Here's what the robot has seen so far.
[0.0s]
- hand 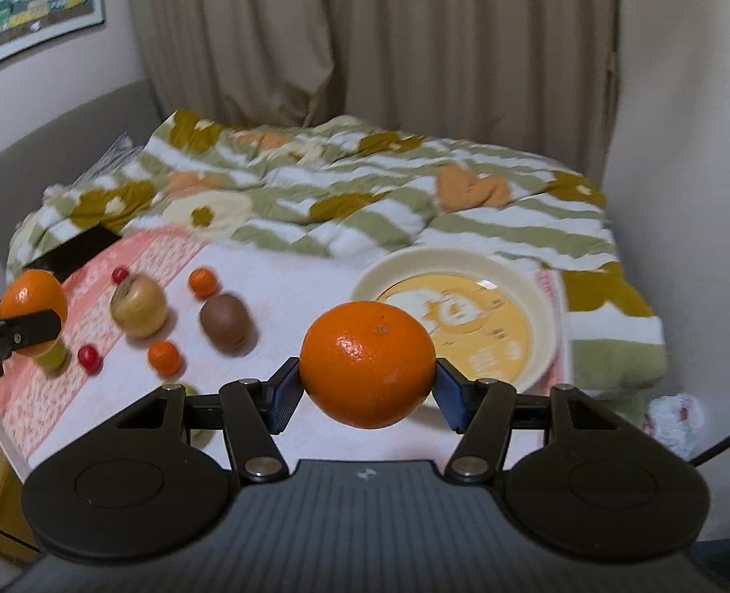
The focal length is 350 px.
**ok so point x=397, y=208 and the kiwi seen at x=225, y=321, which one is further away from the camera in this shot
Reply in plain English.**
Ranking point x=397, y=208 and the kiwi seen at x=225, y=321 by depth, the farther comes out as point x=397, y=208.

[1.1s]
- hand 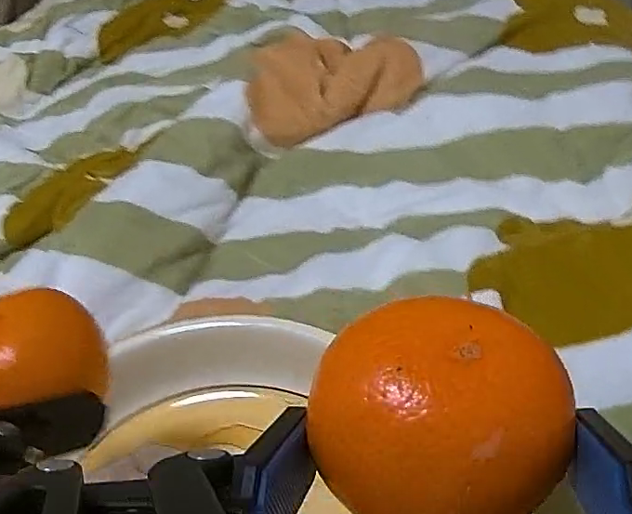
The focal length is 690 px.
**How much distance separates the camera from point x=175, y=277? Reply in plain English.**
The depth at point x=175, y=277 is 65.5 cm.

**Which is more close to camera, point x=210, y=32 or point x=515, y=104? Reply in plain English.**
Checking point x=210, y=32 against point x=515, y=104, the one with less depth is point x=515, y=104.

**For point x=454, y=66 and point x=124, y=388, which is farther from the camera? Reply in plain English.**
In this photo, of point x=454, y=66 and point x=124, y=388, the more distant one is point x=454, y=66.

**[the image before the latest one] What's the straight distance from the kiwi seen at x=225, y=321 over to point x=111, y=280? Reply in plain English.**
The distance separating the kiwi seen at x=225, y=321 and point x=111, y=280 is roughly 24.2 cm.

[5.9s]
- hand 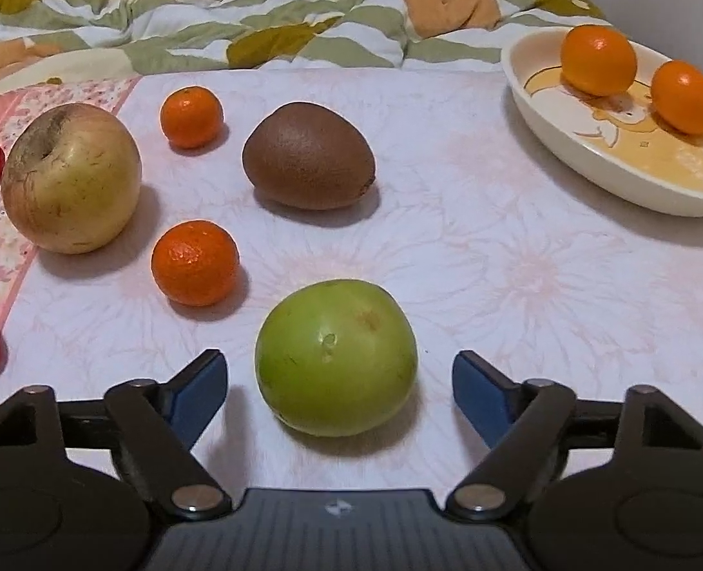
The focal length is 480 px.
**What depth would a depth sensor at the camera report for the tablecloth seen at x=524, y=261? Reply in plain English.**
The tablecloth seen at x=524, y=261 lies at roughly 21.2 cm from the camera.

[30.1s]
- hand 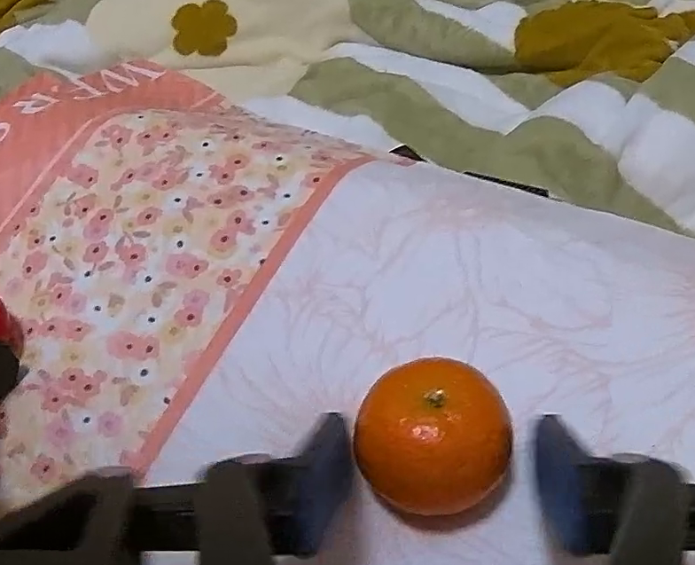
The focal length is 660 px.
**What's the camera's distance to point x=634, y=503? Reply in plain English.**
In camera coordinates, point x=634, y=503 has a depth of 7.9 cm.

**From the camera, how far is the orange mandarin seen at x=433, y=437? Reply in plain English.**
The orange mandarin seen at x=433, y=437 appears at a camera distance of 14.0 cm.

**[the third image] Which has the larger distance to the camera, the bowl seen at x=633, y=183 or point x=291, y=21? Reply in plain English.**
Looking at the bowl seen at x=633, y=183 and point x=291, y=21, the one further back is point x=291, y=21.

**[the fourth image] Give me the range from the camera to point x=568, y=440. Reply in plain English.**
Measured from the camera, point x=568, y=440 is 11.6 cm away.

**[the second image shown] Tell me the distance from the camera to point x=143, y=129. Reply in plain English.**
From the lens, point x=143, y=129 is about 84.5 cm away.

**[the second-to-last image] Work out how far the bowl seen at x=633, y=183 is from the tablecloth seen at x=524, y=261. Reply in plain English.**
The Euclidean distance from the bowl seen at x=633, y=183 to the tablecloth seen at x=524, y=261 measures 7.3 cm.

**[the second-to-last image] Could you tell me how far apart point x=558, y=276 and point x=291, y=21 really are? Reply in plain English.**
The distance separating point x=558, y=276 and point x=291, y=21 is roughly 75.2 cm.

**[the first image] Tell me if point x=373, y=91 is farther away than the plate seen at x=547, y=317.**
Yep

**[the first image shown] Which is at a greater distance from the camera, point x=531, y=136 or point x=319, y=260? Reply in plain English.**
Between point x=531, y=136 and point x=319, y=260, the one lying at greater depth is point x=531, y=136.

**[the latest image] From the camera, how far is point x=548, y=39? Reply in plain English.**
The depth at point x=548, y=39 is 55.0 cm.

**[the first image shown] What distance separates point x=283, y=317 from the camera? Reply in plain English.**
The camera is separated from point x=283, y=317 by 36.5 cm.

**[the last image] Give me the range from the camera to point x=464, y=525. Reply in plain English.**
Relative to the camera, point x=464, y=525 sits at a depth of 15.3 cm.

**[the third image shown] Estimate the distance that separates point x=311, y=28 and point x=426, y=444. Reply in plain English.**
The distance of point x=311, y=28 from point x=426, y=444 is about 74.2 cm.

